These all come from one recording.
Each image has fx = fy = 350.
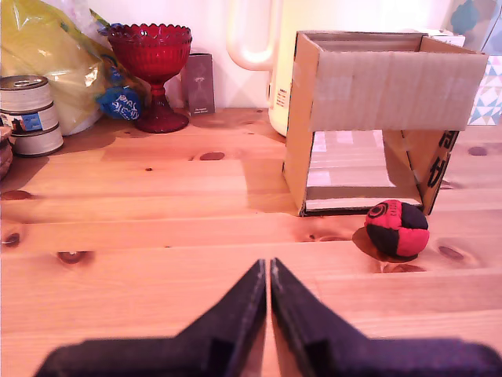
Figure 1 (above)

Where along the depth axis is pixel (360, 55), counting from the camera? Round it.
12 inches
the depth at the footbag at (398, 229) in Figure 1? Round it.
13 inches
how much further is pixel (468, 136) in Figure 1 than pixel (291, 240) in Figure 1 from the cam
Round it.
9 inches
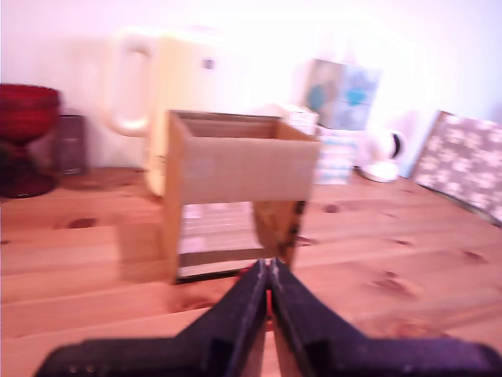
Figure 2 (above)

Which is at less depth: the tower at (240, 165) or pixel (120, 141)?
the tower at (240, 165)
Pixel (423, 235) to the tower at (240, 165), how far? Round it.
14 inches
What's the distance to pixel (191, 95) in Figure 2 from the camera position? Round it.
20 inches
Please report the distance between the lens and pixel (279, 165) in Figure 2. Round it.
15 inches
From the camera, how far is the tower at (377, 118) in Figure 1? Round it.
13 inches
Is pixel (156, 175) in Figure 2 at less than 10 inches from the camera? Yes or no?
no
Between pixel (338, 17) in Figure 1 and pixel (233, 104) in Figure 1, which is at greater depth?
pixel (233, 104) in Figure 1
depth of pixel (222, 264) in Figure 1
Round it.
13 inches
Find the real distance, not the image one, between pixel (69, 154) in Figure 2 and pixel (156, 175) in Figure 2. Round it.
7 inches
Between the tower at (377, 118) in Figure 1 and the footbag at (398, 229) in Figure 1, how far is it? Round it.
4 inches
